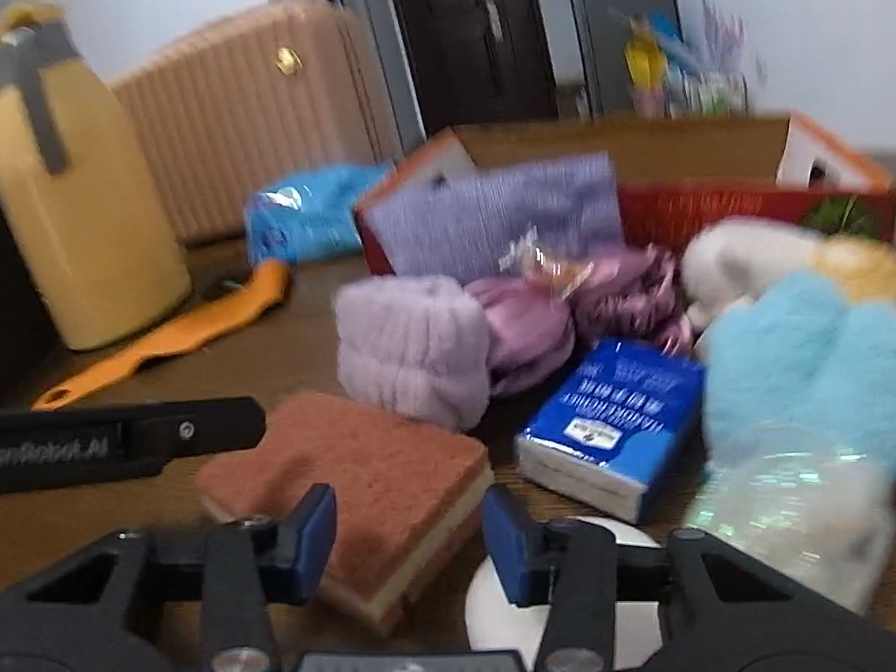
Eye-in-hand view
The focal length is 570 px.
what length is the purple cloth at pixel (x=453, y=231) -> Along its longest axis, the purple cloth at pixel (x=453, y=231) measures 127 millimetres.
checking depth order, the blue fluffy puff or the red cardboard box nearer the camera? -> The blue fluffy puff and the red cardboard box differ in depth, and the closer of them is the blue fluffy puff.
